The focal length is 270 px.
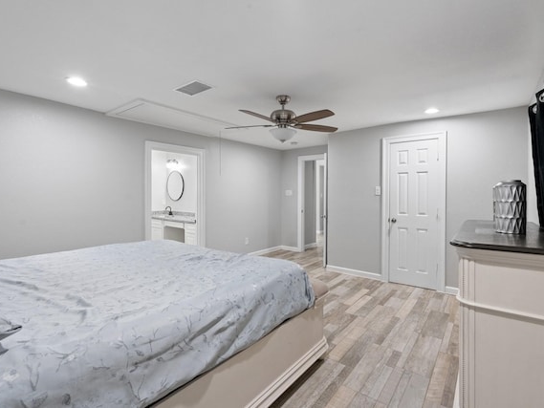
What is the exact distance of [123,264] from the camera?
7.10 feet

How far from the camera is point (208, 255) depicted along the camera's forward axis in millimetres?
2384

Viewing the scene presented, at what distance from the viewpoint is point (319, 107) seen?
10.5ft

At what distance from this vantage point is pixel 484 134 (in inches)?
133

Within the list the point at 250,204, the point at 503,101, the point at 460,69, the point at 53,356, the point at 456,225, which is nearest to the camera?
the point at 53,356

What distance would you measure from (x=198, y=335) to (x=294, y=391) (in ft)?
3.28

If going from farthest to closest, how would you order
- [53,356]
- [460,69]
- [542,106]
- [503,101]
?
[503,101] → [460,69] → [542,106] → [53,356]

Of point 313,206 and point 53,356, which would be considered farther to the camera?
point 313,206

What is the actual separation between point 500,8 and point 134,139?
3922 millimetres

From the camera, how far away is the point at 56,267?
208 centimetres

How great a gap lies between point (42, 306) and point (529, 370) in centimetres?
225

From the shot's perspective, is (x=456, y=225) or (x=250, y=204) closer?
(x=456, y=225)

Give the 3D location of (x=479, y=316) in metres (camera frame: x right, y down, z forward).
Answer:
(0.95, 0.52, 1.24)

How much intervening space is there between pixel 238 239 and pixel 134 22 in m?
4.11

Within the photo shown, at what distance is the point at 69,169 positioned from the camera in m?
3.20

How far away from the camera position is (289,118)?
2.75 metres

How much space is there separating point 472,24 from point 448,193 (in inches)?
95.5

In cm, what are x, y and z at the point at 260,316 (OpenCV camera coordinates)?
(-7, 67, 162)

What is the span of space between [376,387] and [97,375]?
1756 mm

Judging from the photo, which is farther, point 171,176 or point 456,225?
point 171,176

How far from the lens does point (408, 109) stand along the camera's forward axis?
3.29 meters

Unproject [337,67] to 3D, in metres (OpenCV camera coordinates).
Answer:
(0.54, -1.12, 2.24)

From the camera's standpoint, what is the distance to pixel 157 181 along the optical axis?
6187mm
